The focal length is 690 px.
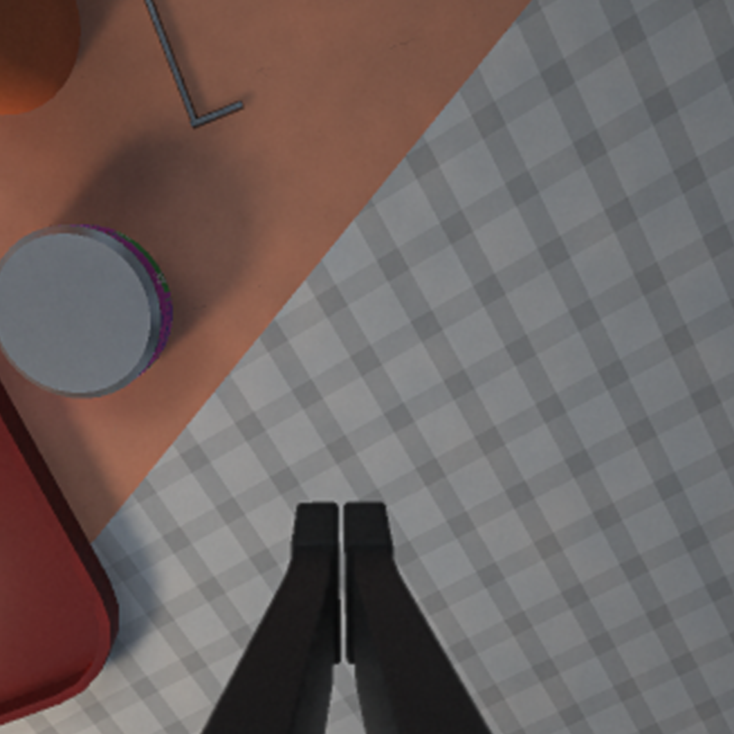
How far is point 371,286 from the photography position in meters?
0.367

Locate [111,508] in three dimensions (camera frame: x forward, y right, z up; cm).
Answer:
(38.3, -14.9, -8.2)

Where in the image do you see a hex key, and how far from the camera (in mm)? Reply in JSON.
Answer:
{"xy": [173, 63], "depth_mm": 338}

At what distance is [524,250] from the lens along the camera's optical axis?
36.8 cm

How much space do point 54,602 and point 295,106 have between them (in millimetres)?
310

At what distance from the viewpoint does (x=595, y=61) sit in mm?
353

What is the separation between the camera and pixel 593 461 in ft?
1.289

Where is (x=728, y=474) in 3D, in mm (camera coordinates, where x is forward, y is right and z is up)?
(399, 199, -61)

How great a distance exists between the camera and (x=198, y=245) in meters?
0.358

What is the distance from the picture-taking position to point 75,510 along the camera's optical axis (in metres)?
0.383

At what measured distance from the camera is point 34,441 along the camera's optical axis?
1.225ft

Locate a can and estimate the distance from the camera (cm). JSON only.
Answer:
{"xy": [79, 308], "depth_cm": 32.6}

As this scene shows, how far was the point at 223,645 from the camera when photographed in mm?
405
